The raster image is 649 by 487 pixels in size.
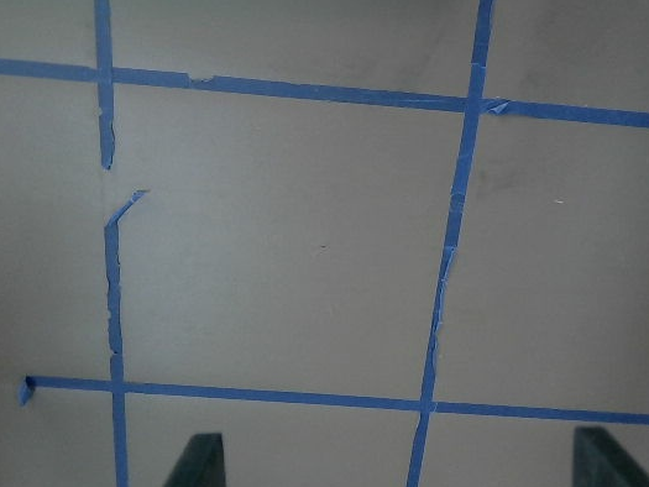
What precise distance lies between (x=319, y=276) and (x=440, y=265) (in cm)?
8.9

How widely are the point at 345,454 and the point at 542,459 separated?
16.4 centimetres

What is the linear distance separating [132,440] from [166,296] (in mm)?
134

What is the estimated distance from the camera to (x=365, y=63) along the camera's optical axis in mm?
371

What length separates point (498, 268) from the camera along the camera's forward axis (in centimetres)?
41.6

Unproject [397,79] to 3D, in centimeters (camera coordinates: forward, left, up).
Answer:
(37.3, -4.8, 10.7)

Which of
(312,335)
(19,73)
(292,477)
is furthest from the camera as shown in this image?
(292,477)

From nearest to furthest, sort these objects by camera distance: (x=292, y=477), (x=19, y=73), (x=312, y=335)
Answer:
(x=19, y=73)
(x=312, y=335)
(x=292, y=477)

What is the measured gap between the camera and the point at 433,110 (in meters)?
0.38

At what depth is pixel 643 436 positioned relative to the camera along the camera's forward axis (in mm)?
463

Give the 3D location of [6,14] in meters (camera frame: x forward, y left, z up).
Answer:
(0.366, 0.199, 0.144)

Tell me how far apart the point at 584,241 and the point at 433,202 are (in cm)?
11.5

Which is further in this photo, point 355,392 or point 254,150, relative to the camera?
point 355,392

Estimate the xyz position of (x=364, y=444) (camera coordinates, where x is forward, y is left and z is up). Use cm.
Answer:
(47.0, -3.2, -16.4)

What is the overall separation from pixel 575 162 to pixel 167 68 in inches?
11.07

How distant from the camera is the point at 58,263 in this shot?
422 millimetres

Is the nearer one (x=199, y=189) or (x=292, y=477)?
(x=199, y=189)

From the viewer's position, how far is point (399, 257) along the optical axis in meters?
0.41

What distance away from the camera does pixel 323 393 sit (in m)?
0.46

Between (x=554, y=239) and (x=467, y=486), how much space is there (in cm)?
22.6

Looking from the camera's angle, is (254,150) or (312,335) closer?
(254,150)

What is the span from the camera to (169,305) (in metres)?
0.43

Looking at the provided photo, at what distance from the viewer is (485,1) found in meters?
0.36
